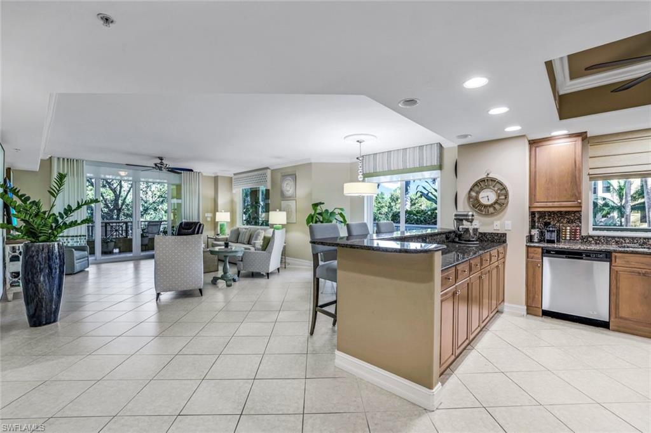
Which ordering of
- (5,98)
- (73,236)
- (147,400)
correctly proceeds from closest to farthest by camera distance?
(147,400) < (5,98) < (73,236)

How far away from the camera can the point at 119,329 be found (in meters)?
2.98

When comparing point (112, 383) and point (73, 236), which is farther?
point (73, 236)

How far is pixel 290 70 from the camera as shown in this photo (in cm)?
194

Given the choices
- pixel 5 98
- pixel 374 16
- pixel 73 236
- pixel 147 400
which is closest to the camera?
pixel 374 16

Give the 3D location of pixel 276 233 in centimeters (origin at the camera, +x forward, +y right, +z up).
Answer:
(538, -95, -34)

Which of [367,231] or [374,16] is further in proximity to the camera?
[367,231]

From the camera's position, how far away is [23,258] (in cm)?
293

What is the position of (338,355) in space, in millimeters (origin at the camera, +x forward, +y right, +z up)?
(2252, 105, -1126)

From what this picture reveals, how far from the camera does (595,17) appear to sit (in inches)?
55.7

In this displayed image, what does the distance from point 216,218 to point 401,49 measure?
7.22 meters

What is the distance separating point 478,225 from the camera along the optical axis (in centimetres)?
374

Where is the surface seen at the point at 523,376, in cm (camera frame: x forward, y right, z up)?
(215, 153, -123)

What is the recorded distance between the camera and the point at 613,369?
7.31 feet

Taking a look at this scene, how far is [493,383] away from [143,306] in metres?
4.00

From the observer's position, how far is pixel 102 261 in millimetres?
6973

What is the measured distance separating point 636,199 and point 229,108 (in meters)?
5.04

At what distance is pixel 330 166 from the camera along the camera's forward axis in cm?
632

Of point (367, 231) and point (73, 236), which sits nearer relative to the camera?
point (367, 231)

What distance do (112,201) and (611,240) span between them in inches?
384

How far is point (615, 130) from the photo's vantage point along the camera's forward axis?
10.9 feet

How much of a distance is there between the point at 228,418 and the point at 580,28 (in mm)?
2976

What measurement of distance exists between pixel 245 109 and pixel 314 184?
3.03 meters
